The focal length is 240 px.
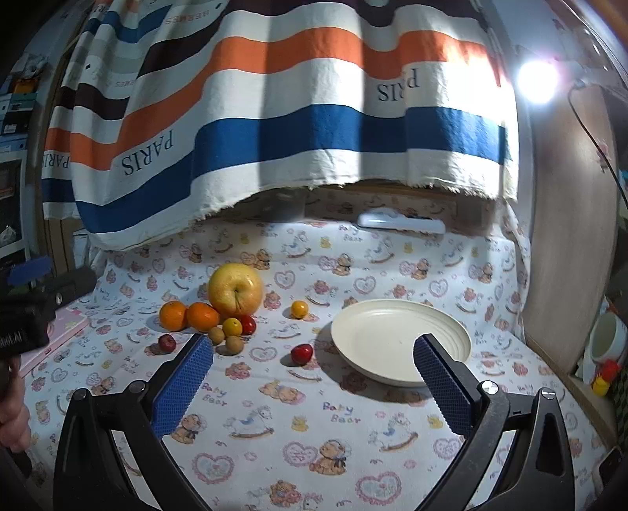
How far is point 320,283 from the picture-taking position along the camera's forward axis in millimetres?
391

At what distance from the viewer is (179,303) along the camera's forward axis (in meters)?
0.32

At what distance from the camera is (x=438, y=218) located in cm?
43.7

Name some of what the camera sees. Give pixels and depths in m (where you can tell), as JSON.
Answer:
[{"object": "white cup", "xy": [607, 342]}, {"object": "cream plate", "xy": [400, 340], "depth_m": 0.309}, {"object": "big yellow apple", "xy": [236, 292], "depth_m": 0.343}, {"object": "wooden panel", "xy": [569, 236]}, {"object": "red fruit", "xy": [301, 353], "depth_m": 0.266}, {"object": "bright lamp", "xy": [538, 81]}]

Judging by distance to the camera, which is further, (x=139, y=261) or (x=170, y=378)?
(x=139, y=261)

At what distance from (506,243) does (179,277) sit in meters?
0.62

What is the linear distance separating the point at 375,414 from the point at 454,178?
11.82 inches

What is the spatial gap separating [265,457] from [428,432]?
147 mm

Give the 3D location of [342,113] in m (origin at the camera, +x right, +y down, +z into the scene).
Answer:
(0.037, -0.198, 0.271)

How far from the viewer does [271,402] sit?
212 millimetres

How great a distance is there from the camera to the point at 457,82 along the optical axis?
0.712 ft

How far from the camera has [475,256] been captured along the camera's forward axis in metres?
0.35

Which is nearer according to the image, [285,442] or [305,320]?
[285,442]

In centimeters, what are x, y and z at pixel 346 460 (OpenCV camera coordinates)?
(2.7, 16.0, 14.9)

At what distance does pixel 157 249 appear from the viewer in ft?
1.33

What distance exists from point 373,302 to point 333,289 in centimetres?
6.9

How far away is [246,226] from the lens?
1.237 feet
